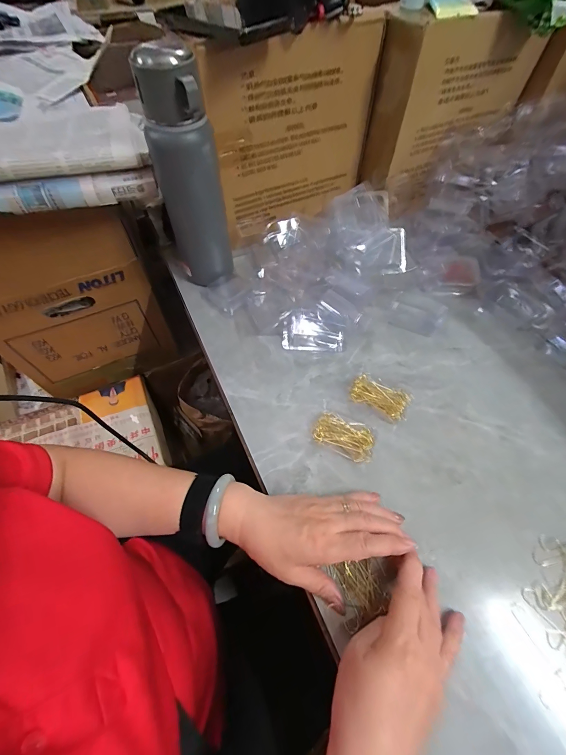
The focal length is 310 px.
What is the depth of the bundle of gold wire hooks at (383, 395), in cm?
40.1
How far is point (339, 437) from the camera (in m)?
0.365
